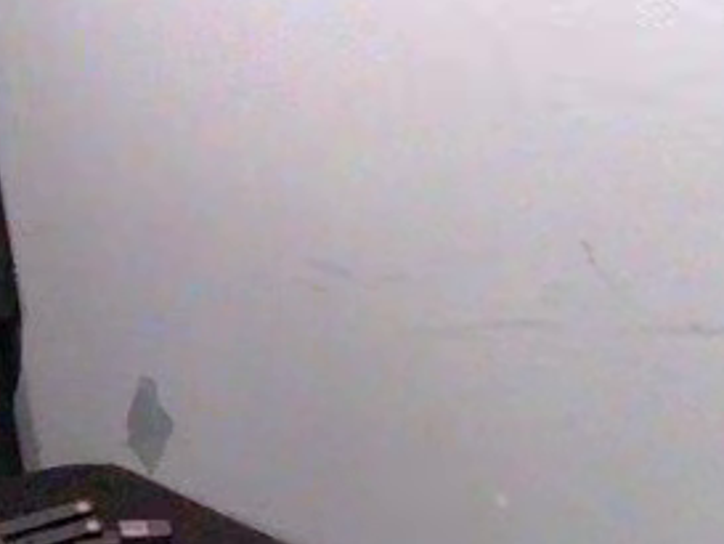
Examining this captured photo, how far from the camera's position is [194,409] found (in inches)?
28.93

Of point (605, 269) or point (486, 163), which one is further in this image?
point (486, 163)

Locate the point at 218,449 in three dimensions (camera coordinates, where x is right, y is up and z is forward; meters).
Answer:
(-0.100, -0.124, 0.720)

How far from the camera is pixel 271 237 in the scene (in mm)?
642

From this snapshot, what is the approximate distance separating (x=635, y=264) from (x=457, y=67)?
0.128 metres

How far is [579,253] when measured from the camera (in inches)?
19.21

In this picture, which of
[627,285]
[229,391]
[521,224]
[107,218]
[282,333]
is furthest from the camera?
[107,218]

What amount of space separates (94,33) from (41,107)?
0.105 m

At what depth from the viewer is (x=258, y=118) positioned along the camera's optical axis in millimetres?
633

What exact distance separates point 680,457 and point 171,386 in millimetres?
399

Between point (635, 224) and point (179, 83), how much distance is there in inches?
13.21

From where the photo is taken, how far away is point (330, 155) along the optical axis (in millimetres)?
594

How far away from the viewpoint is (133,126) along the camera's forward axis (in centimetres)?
73.2

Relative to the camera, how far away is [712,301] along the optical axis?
17.54 inches

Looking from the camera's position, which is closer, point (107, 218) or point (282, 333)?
point (282, 333)

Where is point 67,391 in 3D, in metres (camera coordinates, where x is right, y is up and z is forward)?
(-0.254, -0.102, 0.876)

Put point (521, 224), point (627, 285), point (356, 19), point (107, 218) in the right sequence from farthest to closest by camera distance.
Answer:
point (107, 218) > point (356, 19) > point (521, 224) > point (627, 285)

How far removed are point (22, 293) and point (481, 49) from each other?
0.546 m

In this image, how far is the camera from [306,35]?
1.948ft

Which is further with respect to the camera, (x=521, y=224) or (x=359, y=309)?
(x=359, y=309)

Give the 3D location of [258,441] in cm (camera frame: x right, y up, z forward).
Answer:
(-6.8, -11.2, 68.4)

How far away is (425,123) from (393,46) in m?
0.043

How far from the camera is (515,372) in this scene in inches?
20.59
